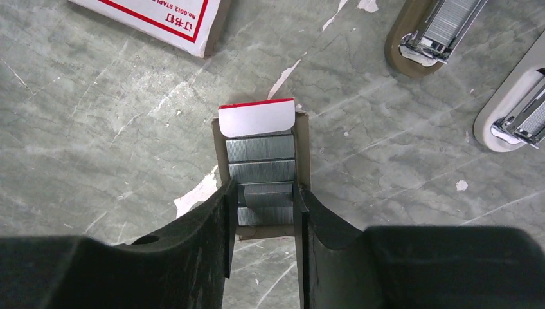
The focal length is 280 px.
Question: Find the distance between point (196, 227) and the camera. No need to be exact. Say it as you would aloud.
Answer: nine centimetres

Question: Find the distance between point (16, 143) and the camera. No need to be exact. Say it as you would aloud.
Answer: fifteen centimetres

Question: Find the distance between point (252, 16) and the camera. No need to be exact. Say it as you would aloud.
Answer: twelve centimetres

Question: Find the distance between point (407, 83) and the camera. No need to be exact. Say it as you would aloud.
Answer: thirteen centimetres

